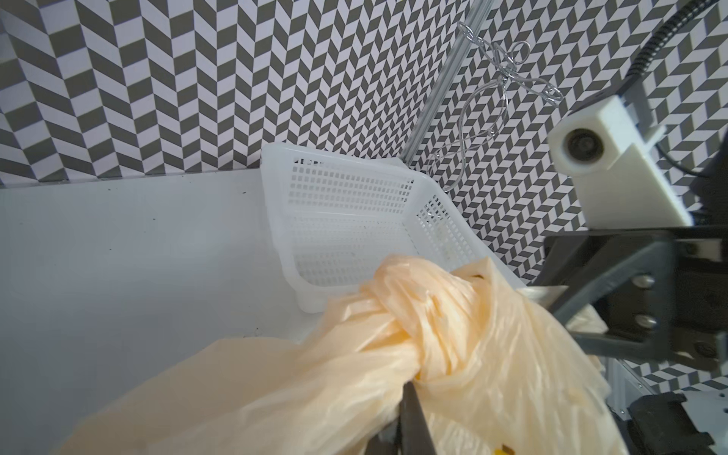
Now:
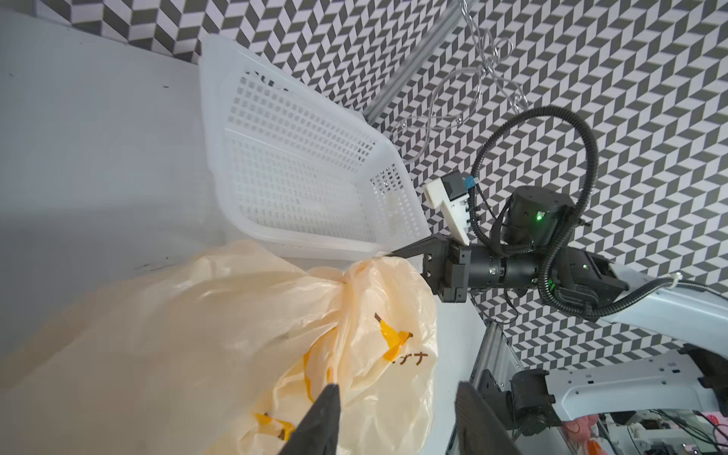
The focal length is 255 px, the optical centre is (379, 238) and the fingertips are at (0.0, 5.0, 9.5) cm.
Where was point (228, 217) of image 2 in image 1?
[293, 286]
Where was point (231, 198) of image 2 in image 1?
[295, 268]
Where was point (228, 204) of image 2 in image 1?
[292, 274]
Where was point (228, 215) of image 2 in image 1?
[292, 285]
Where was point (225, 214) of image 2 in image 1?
[290, 285]
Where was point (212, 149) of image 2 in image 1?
[275, 233]
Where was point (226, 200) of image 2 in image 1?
[291, 272]
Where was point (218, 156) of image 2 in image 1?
[281, 236]
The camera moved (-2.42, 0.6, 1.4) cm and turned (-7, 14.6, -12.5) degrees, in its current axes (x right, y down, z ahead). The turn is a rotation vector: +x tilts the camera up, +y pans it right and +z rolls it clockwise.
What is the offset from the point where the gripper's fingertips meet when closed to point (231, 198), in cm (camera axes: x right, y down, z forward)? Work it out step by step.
In image 1: (295, 268)
Lens distortion: small, but non-square pixels can throw off triangulation
Depth ~ 24.7 cm
Right of the camera ~ -14.5 cm
Down from the camera ~ -3.7 cm
From the fingertips = (right, down, depth) - fingertips = (-14.5, -3.7, 24.7) - (0.0, 5.0, 9.5) = (-14.5, -8.7, 15.2) cm
Would the fingertips close on that exact spot? no
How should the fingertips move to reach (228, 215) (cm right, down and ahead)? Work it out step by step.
In image 1: (292, 285)
Lens distortion: small, but non-square pixels can throw off triangulation
Depth ~ 23.9 cm
Right of the camera ~ -14.3 cm
Down from the camera ~ -2.1 cm
From the fingertips = (right, down, depth) - fingertips = (-14.3, -2.1, 23.9) - (0.0, 5.0, 9.5) = (-14.3, -7.1, 14.4) cm
Would the fingertips close on that exact spot? no
